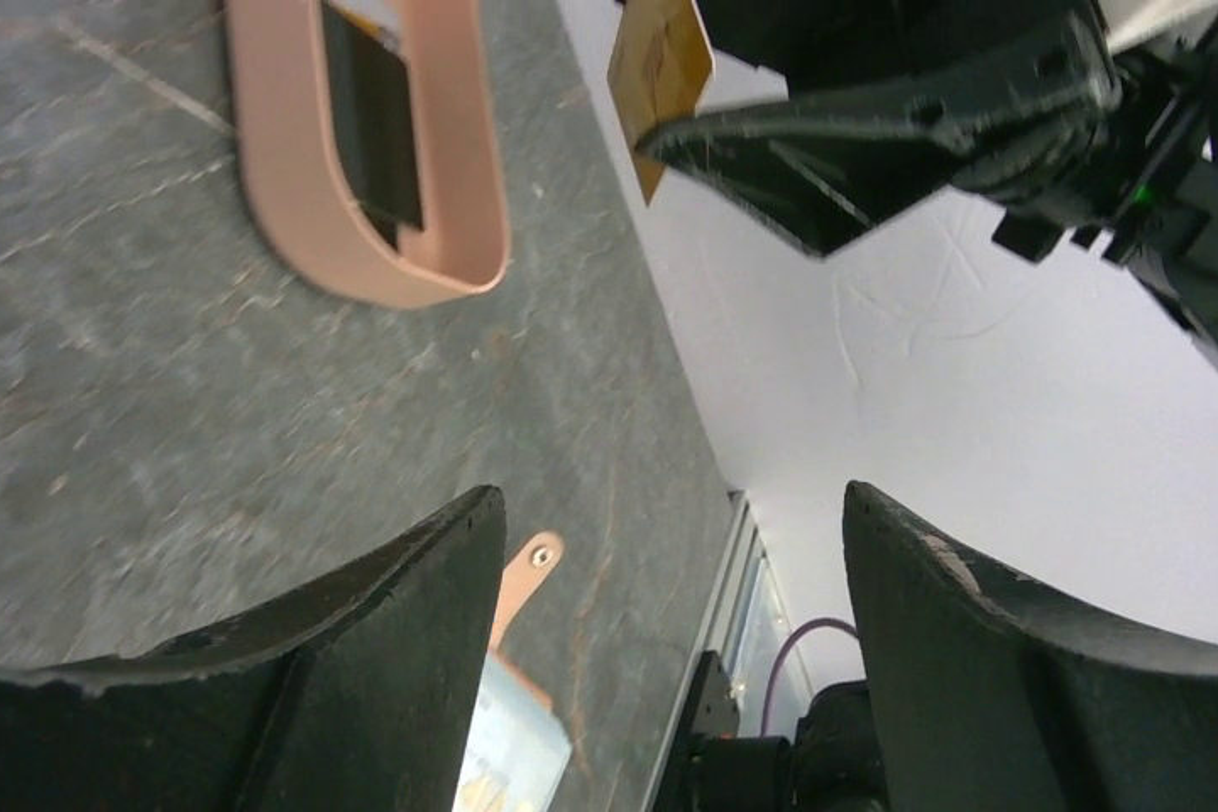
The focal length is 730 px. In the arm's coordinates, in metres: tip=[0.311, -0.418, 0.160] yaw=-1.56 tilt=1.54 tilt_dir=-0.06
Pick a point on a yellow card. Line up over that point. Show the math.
Yellow card: at (660, 66)
Spot straight below the gripper: (181, 607)
Offset right in the image ≈ -0.020 m (measured parallel to the ground, though from here the point appears right of the landing spot)
Offset up in the image ≈ 0.125 m
Image right, in the arm's axes = (cos(yaw), sin(yaw)) = (cos(-1.56), sin(-1.56)) = (0.011, -1.000)
Image up, in the arm's axes = (-sin(yaw), cos(yaw)) = (1.000, 0.011)
Move = offset right * image right + offset up * image up = -0.020 * (0.011, -1.000) + 0.125 * (1.000, 0.011) = (0.125, 0.021) m
New position = tip + move = (0.311, -0.418) + (0.125, 0.021) = (0.436, -0.397) m
Length of the move = sqrt(0.125^2 + 0.021^2) = 0.127 m
Lined up before the move (within 0.02 m)? 0.127 >= 0.02, so no
